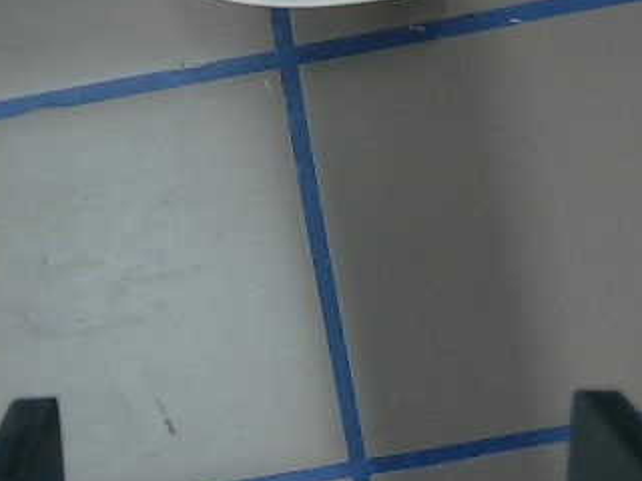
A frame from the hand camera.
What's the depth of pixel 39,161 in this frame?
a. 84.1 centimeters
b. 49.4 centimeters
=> b
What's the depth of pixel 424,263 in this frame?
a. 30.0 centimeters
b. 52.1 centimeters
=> b
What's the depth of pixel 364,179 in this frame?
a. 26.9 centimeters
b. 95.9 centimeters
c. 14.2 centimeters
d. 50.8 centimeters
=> d
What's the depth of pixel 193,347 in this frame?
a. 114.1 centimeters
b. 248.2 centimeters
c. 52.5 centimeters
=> c
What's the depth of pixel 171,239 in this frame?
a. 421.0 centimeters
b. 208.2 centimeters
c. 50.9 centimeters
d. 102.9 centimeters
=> c
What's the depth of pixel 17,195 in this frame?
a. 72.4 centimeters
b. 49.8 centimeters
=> b
